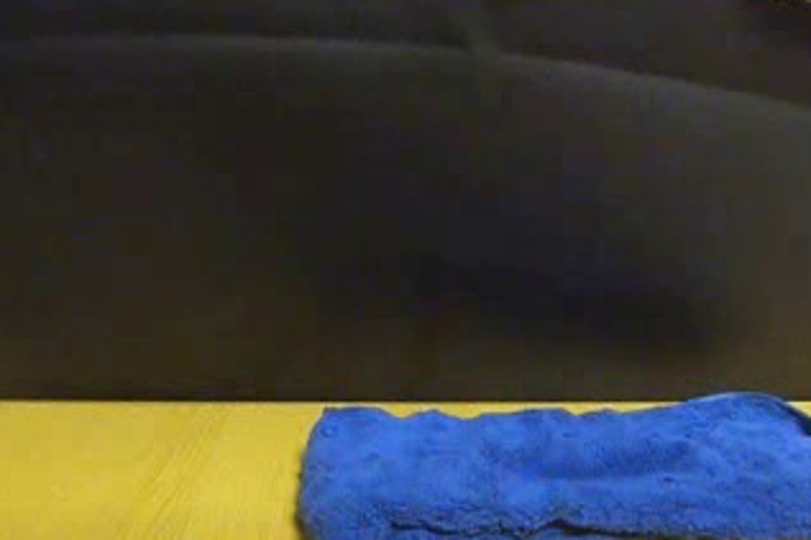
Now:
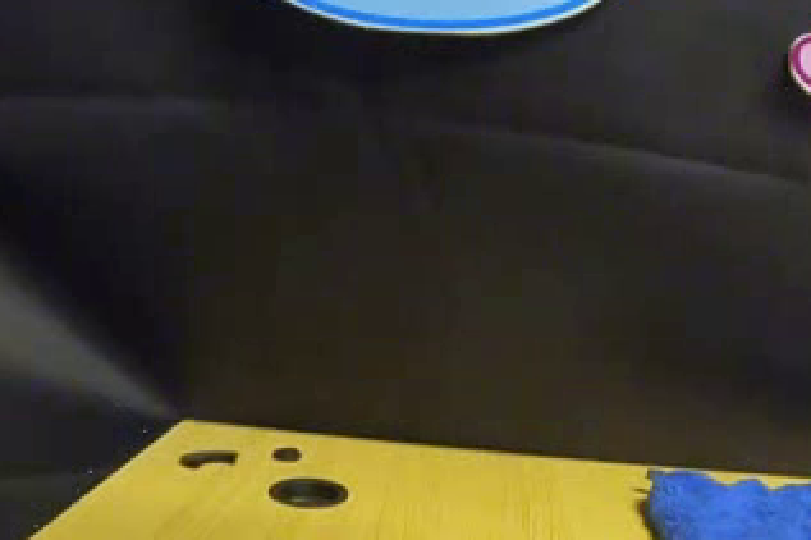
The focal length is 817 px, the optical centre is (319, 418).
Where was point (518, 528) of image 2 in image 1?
[130, 492]
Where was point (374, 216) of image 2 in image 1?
out of view
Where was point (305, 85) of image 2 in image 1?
out of view
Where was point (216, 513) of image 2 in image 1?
out of view
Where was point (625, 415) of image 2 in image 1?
[288, 350]
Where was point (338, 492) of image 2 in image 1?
out of view
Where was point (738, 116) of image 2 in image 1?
out of view
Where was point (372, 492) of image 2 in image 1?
out of view
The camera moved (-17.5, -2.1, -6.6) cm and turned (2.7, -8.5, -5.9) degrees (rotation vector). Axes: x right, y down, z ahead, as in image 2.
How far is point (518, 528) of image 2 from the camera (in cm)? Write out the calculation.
In image 1: (130, 492)
Lens distortion: too large to triangulate
Estimated depth: about 52.4 cm
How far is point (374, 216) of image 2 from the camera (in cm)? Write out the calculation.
In image 1: out of view, so can't triangulate
Estimated depth: about 55.8 cm
